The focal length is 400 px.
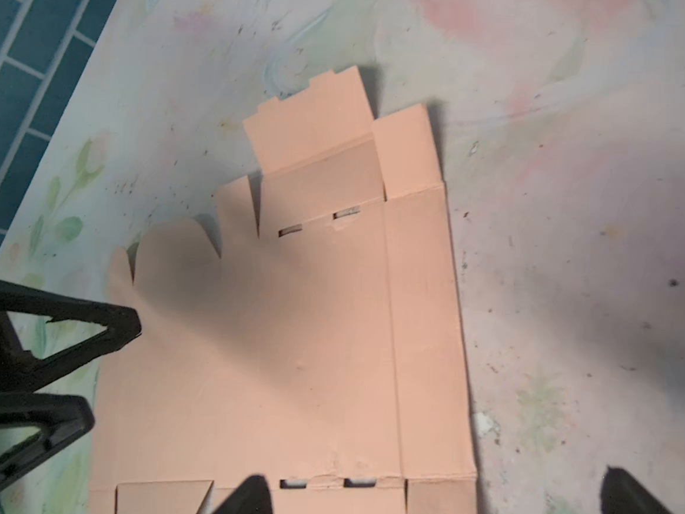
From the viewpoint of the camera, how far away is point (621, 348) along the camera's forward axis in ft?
0.497

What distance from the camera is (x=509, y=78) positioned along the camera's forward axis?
21.1 centimetres

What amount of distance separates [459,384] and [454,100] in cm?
15.2

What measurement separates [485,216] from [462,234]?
0.015 meters

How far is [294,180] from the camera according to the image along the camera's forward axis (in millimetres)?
296

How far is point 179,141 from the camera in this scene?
0.393 metres

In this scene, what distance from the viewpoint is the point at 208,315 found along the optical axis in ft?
1.043

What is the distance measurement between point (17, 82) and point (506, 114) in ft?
1.953

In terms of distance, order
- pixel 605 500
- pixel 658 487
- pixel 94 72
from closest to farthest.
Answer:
pixel 605 500
pixel 658 487
pixel 94 72

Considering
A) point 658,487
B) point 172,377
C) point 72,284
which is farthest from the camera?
point 72,284

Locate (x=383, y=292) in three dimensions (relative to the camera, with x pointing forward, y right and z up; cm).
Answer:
(23.2, 2.6, -2.0)

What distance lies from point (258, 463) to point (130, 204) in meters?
0.262

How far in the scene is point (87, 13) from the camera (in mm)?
580

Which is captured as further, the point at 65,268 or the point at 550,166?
the point at 65,268

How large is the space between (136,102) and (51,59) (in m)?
0.207

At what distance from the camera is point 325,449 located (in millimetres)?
233

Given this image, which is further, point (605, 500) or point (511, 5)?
point (511, 5)

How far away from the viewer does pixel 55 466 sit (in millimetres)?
394

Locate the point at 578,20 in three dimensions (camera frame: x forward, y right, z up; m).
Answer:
(0.193, 0.126, 0.119)

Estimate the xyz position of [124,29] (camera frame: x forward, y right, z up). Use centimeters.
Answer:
(50.5, -22.8, 23.2)

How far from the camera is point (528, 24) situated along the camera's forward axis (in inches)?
8.28

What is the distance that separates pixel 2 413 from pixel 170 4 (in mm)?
410
